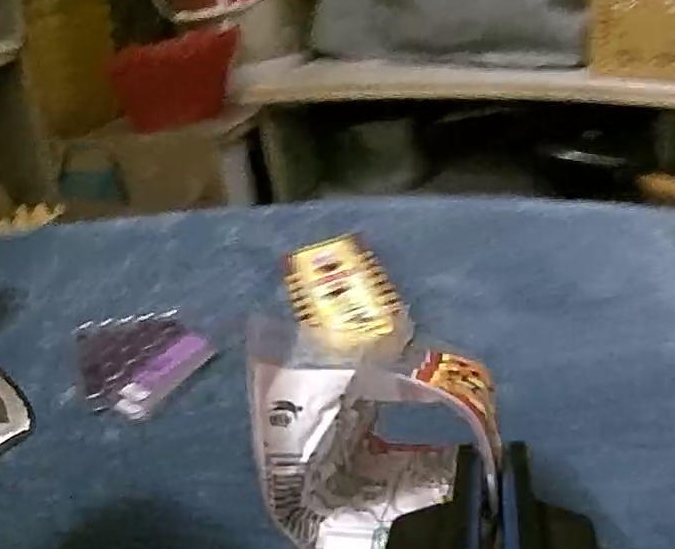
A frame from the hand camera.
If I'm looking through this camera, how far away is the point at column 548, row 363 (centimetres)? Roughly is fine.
Close to 31cm.
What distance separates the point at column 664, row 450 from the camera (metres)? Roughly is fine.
Roughly 0.24m from the viewpoint.
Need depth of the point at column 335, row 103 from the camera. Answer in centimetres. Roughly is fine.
Roughly 94cm.
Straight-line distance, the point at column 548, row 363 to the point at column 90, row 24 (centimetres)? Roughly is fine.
Looks like 102cm.
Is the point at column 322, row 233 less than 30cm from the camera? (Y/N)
N
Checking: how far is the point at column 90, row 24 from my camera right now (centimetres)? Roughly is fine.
Estimated at 99cm.
